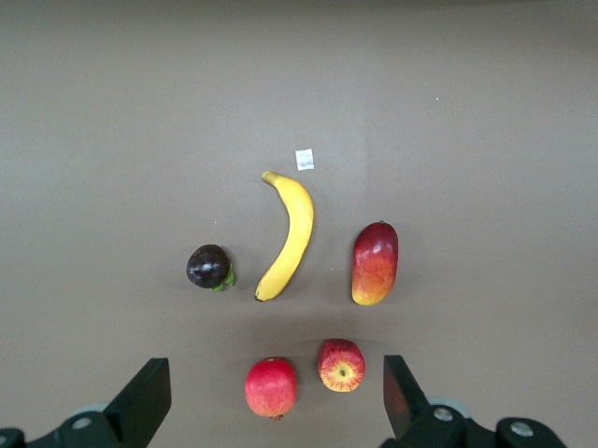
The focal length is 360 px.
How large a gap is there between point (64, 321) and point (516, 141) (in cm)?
74.1

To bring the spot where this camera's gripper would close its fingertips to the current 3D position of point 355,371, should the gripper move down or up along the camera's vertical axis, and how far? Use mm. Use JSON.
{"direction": "down", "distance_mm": 134}

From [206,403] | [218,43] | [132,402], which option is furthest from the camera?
[206,403]

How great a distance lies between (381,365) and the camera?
0.559 meters

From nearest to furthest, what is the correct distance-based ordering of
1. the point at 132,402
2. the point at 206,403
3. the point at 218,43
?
the point at 132,402, the point at 218,43, the point at 206,403

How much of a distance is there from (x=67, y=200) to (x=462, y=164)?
1.952 feet

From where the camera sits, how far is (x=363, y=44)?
527 millimetres

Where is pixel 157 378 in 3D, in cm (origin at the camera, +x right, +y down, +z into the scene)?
(-5.6, 5.8, 13.8)

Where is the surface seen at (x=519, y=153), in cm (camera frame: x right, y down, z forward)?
(32.4, -11.2, 53.7)

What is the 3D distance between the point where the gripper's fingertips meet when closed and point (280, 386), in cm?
37.1

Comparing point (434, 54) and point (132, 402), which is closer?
point (132, 402)

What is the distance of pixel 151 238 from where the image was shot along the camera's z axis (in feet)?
1.793

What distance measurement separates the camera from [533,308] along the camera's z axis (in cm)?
55.1

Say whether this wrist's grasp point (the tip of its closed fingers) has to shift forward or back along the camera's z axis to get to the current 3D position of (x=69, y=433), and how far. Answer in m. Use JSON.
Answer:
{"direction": "back", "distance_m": 0.065}

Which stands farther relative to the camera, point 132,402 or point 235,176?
point 235,176

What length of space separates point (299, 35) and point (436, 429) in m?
0.546

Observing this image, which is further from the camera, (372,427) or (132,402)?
(372,427)

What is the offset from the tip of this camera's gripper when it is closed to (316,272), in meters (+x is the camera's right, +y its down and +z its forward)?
(0.032, 0.004, 0.386)

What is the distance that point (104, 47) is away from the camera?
1.730 ft

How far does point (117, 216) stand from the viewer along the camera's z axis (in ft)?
1.785

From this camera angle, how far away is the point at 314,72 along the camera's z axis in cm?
53.0

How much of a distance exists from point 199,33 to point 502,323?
2.069ft

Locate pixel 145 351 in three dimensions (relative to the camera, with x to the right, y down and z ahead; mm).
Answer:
(-243, 192, 559)

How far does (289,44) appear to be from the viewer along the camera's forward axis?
527 millimetres

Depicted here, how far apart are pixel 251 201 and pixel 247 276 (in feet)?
0.377

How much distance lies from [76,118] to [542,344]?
2.585 feet

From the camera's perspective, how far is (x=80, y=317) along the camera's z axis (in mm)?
555
